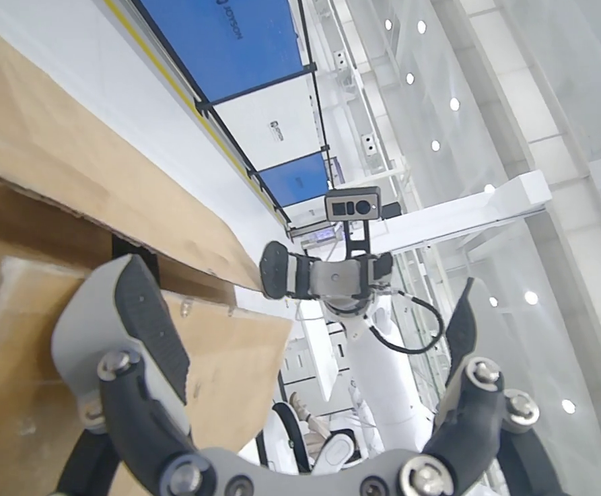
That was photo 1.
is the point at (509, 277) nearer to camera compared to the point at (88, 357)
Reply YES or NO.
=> NO
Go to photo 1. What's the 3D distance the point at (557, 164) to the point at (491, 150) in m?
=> 1.1
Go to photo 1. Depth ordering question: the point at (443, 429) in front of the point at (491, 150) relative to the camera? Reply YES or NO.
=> YES
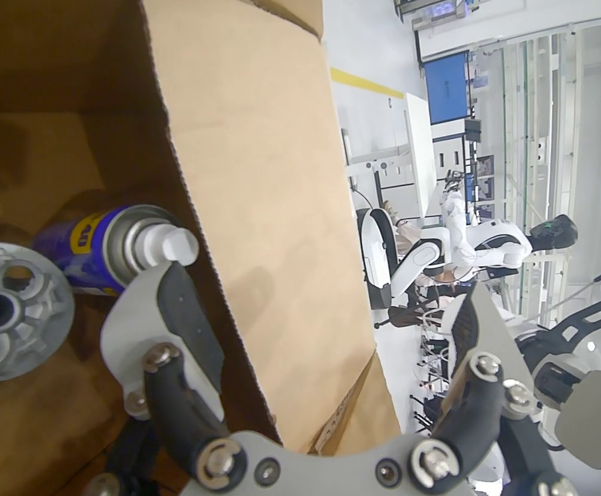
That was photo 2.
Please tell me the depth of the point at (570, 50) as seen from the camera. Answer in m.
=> 4.1
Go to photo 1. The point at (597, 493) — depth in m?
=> 4.2
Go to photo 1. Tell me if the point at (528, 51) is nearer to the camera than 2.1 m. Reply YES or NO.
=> NO
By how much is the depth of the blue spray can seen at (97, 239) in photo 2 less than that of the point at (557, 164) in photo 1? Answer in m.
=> 4.0
